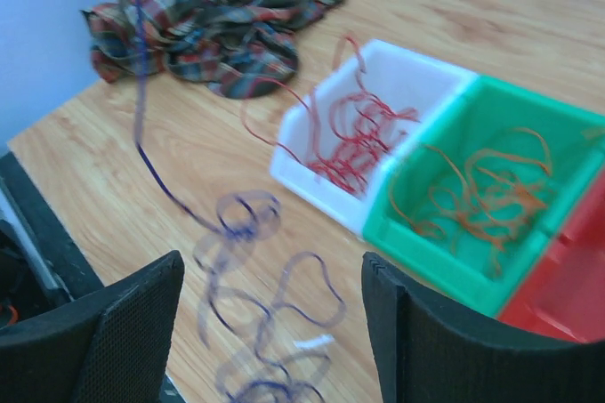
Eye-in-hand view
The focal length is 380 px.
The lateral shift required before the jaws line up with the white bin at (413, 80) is 13 centimetres right.
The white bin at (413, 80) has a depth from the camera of 39 centimetres.
